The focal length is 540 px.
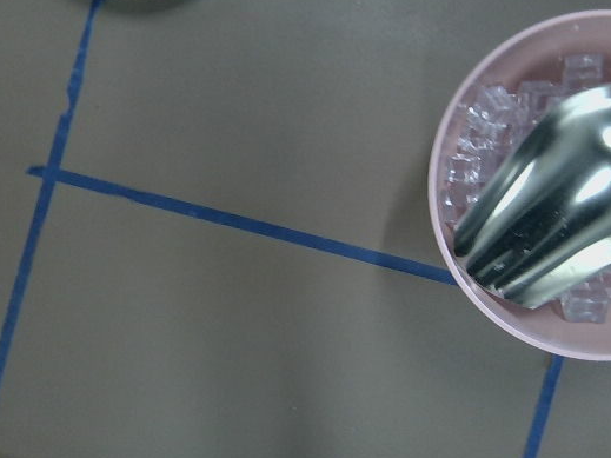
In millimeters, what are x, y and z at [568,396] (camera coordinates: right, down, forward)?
(197, 125, 408)

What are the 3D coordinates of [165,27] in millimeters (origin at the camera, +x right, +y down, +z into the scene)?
(-106, -152, 406)

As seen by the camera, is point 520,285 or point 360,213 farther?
point 360,213

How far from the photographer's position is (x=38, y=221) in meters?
0.42

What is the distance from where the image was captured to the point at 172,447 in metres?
0.42

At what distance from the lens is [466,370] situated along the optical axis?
410 millimetres

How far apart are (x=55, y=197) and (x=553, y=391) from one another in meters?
0.40

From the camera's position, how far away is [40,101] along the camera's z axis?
412 mm

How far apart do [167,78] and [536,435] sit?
1.266 ft

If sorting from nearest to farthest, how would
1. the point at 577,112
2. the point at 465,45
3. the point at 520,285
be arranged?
1. the point at 577,112
2. the point at 520,285
3. the point at 465,45

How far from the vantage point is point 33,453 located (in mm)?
424

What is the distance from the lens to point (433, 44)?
400 mm

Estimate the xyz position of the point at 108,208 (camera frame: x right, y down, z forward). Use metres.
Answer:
(-0.149, -0.015, 0.414)

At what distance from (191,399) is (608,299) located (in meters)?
0.30

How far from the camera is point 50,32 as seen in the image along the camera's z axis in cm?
41.0

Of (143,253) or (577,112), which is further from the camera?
(143,253)

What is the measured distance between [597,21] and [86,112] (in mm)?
354

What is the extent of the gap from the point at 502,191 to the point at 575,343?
102mm

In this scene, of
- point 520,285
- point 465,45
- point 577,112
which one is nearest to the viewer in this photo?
point 577,112

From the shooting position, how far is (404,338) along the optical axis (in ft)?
1.35

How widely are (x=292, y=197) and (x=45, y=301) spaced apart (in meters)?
0.20

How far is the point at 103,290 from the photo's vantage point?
416 millimetres
